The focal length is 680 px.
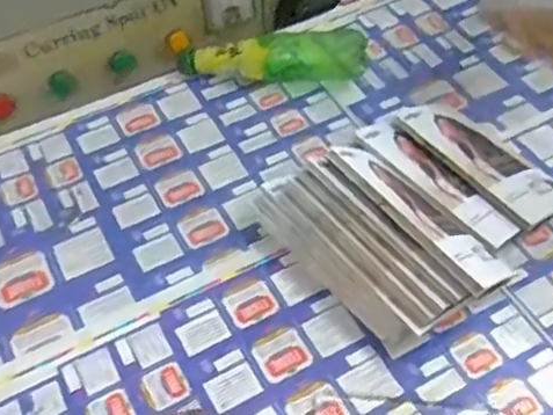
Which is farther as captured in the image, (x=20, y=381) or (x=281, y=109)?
(x=281, y=109)

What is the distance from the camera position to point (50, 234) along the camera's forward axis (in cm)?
67.8

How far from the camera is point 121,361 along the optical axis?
59.2 cm

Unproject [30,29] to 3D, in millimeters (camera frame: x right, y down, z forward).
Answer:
(-277, -201, 767)

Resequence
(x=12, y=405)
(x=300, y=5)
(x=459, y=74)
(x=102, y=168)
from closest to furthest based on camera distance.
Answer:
(x=12, y=405) < (x=102, y=168) < (x=459, y=74) < (x=300, y=5)

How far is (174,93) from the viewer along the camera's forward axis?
2.662ft

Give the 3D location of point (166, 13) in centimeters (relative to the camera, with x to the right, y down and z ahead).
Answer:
(-13.4, -23.6, 82.7)

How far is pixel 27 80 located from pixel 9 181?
0.449 feet

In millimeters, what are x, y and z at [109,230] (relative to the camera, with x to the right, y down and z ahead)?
(-167, 23, 678)

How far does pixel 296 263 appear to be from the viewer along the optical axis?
0.649 m

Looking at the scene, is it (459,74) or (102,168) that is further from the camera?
(459,74)

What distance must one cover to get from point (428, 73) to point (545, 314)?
327 millimetres

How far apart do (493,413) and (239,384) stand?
208mm

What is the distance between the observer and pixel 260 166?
2.394 feet

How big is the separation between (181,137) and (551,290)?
0.410 m

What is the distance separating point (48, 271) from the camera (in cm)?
65.1

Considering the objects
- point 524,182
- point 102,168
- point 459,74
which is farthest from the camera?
point 459,74

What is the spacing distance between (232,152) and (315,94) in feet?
0.428

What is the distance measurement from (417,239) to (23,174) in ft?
1.405

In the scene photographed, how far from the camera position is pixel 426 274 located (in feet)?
1.812

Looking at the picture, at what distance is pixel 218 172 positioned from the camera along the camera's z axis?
2.380 ft

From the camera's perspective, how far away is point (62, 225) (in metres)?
0.685

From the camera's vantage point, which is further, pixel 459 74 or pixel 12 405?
pixel 459 74
